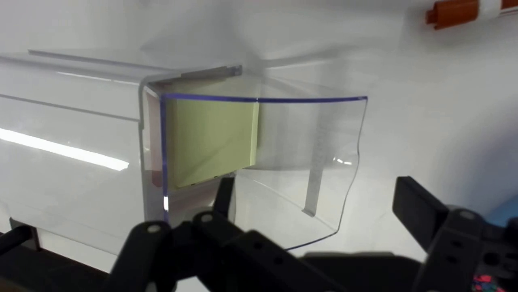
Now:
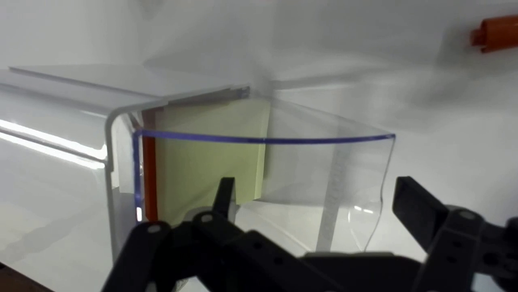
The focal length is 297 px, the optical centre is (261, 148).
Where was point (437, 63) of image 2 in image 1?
[399, 39]
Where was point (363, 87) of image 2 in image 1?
[340, 62]
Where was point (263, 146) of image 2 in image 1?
[256, 120]
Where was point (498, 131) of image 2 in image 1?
[449, 94]
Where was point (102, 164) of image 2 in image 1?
[135, 123]
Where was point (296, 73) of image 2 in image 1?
[283, 52]
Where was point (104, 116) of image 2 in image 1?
[136, 83]
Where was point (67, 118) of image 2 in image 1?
[105, 87]
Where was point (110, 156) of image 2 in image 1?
[142, 116]
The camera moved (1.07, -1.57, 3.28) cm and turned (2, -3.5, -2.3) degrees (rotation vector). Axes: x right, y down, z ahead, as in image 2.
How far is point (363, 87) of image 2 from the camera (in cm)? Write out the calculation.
Match in image 1: (340, 62)
Lens distortion: small
Corrected for the turn = (340, 62) rotated by (-2, 3.5, 2.3) degrees = (362, 75)
Disparity in y = 75 - 87 = -12 px
Pixels from centre = 75 - 148 = -73 px
Depth = (focal length * move down - pixels from centre * move ahead) / disparity = (297 * (-1.57) - (-73) * 3.28) / (-12) = (-466.29 - (-239.44)) / (-12) = -226.85 / (-12) = 18.9 cm
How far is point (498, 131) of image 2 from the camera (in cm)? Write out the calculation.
Match in image 1: (449, 94)
Lens distortion: small
Corrected for the turn = (449, 94) rotated by (-2, 3.5, 2.3) degrees = (476, 111)
Disparity in x = 476 - 498 = -22 px
Pixels from centre = 476 - 261 = 215 px
Depth = (focal length * move right - pixels from centre * move ahead) / disparity = (297 * 1.07 - 215 * 3.28) / (-22) = (317.79 - 705.2) / (-22) = -387.41 / (-22) = 17.6 cm
